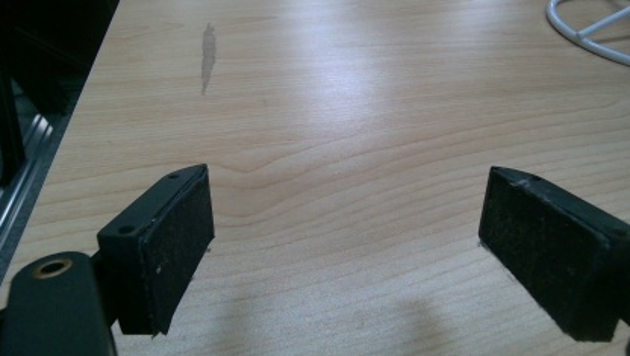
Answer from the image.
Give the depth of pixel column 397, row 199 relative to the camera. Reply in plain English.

The depth is 144 mm.

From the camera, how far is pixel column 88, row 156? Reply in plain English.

Roughly 158 mm.

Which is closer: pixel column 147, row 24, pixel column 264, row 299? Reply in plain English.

Pixel column 264, row 299 is closest.

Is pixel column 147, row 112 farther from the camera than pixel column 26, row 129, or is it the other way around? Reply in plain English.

I think pixel column 26, row 129.

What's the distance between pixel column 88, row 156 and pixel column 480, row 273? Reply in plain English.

181 mm

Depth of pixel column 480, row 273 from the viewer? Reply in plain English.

I'd say 122 mm.

